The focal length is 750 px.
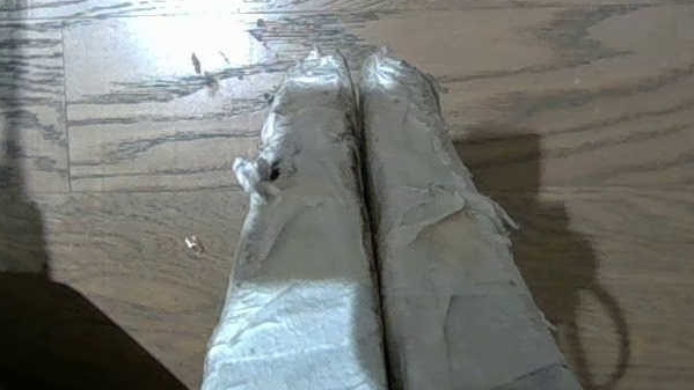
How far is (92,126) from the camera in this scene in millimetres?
538

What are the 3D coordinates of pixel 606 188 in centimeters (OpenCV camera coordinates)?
(18.7, -0.6, 55.9)

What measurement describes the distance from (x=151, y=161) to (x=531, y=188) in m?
0.279

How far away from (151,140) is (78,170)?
0.060 metres

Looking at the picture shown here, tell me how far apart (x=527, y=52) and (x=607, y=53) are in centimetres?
5.7

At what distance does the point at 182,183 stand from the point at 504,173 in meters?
0.235

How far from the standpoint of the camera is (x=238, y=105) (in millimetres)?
539

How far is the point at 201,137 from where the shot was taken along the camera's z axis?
542 mm

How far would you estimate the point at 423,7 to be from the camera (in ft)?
1.741

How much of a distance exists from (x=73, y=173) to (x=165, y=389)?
0.179m

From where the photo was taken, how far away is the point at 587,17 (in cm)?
53.6

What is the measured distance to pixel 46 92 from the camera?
532 mm

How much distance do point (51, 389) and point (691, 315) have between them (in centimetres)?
48.4

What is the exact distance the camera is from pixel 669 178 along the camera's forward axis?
56.0cm

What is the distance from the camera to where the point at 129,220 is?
1.809 feet

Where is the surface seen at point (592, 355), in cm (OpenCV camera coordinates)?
(18.1, 11.8, 58.4)

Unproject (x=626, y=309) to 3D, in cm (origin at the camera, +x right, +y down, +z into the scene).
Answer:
(20.4, 8.3, 57.8)

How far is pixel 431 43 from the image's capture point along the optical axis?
53.5cm
